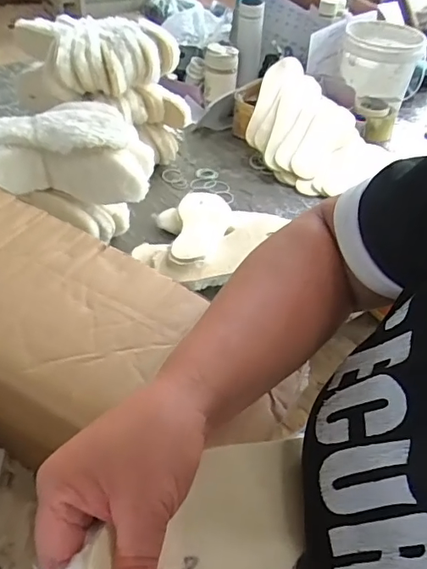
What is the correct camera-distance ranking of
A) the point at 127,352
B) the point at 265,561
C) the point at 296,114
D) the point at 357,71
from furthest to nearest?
the point at 357,71, the point at 296,114, the point at 127,352, the point at 265,561

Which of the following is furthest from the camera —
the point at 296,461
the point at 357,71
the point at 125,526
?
the point at 357,71

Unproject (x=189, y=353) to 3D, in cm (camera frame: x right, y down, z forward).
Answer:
(-1.4, 4.0, 28.9)

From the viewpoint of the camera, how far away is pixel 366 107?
1.274m

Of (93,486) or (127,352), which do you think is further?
(127,352)

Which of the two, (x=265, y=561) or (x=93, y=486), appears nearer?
(x=93, y=486)

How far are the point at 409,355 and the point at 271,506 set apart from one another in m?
0.133

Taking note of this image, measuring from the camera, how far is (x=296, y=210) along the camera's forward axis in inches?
41.07

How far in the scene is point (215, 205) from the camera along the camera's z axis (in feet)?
3.225

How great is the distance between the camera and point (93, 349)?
0.395m

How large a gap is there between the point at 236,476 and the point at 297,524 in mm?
53

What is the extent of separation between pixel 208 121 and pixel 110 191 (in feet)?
1.835

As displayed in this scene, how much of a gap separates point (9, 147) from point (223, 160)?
514mm

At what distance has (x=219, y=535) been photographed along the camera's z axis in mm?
274

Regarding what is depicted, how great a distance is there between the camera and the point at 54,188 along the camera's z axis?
83.6cm

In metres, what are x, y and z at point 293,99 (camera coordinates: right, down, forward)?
(0.185, -0.424, 1.168)

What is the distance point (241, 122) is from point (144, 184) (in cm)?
49.4

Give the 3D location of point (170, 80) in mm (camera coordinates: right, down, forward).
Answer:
(-109, -524, 1330)

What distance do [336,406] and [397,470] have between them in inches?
2.59

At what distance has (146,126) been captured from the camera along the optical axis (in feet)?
3.608

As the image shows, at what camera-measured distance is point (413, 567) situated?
236mm

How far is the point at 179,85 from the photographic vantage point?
1334mm

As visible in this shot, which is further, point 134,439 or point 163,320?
point 163,320
